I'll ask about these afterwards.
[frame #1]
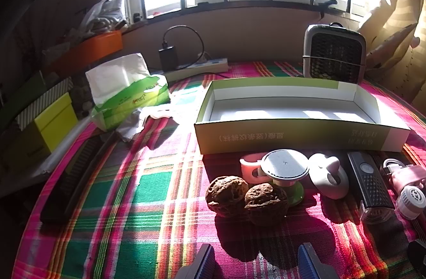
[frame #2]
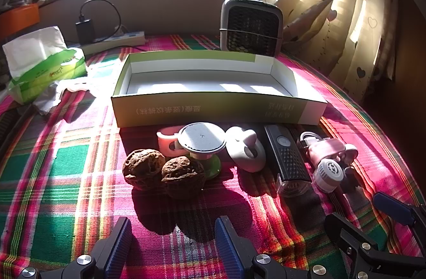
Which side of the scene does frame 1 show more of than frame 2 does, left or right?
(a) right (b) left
b
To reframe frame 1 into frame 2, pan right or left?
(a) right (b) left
a
